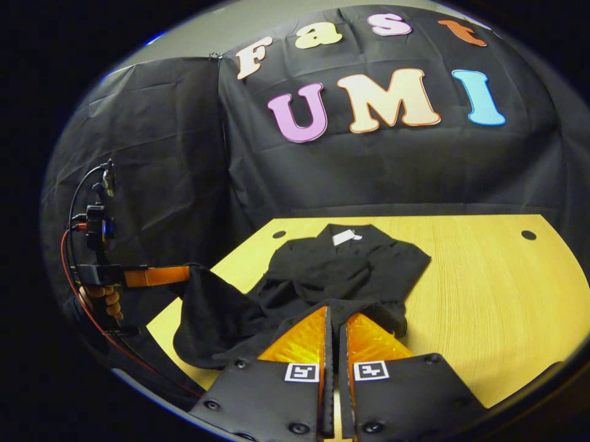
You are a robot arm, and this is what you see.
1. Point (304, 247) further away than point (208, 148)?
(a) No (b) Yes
a
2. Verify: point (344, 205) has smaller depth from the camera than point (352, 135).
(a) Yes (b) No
b
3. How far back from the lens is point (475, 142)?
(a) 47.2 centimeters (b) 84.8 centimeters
a
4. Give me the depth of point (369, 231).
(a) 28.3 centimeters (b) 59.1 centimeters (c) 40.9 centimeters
b
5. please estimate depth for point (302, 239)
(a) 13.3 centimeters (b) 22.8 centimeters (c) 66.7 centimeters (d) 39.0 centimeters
c
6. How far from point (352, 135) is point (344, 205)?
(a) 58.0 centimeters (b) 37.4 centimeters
b
